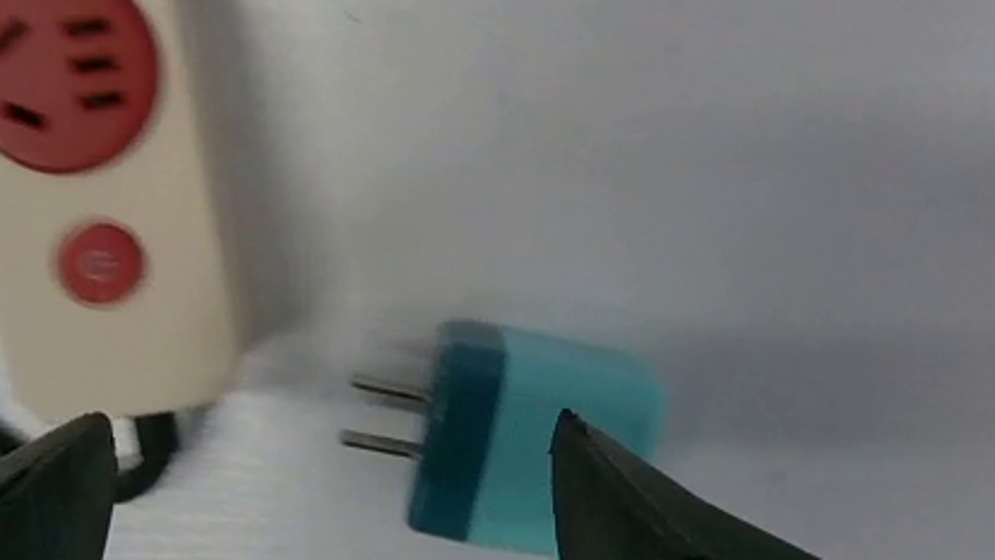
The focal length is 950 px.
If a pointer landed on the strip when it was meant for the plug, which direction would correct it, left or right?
Right.
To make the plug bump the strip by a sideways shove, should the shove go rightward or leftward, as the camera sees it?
Leftward.
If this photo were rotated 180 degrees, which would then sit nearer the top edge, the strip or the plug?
The plug.
